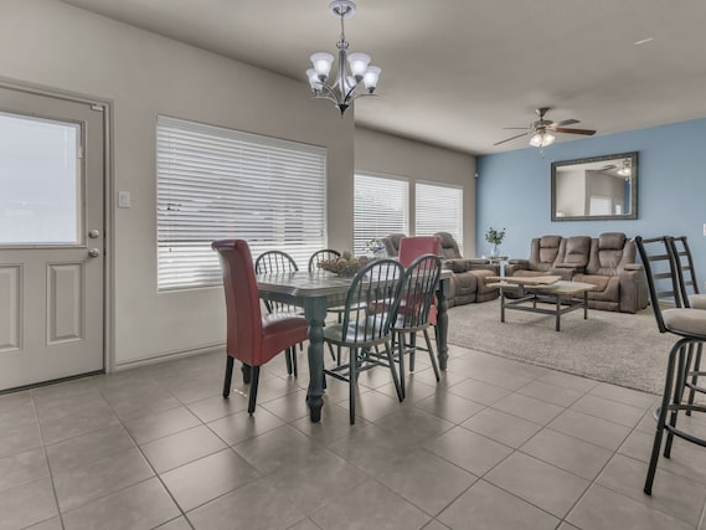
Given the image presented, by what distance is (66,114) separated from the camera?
2870mm

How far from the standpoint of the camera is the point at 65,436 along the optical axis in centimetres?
209

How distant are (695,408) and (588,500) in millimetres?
562

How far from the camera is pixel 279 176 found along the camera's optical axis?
13.4 feet

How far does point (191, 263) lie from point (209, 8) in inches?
78.2

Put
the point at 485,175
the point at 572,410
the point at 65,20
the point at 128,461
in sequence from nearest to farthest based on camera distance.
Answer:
the point at 128,461, the point at 572,410, the point at 65,20, the point at 485,175

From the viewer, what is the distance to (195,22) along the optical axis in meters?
3.04

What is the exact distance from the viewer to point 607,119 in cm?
538

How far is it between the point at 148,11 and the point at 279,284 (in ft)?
7.47

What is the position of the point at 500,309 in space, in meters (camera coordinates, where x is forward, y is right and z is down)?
(4.97, 1.90, 0.57)

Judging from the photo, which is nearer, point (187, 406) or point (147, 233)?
point (187, 406)

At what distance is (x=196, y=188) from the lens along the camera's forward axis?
3.54 m

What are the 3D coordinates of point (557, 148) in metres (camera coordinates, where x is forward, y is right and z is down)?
(6.74, 3.59, -2.04)

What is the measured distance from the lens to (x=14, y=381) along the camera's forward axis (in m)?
2.71

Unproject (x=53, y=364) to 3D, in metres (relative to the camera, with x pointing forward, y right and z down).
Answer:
(2.86, -2.12, 0.70)

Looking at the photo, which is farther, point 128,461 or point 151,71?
point 151,71

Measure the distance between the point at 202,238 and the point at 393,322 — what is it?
207cm

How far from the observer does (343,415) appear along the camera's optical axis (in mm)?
2282

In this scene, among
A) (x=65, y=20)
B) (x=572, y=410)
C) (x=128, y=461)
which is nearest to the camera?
(x=128, y=461)

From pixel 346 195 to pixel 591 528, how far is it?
3822 millimetres

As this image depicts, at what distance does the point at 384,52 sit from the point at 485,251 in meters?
5.26

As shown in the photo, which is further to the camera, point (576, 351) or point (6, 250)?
point (576, 351)

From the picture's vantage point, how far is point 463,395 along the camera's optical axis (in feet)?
8.25
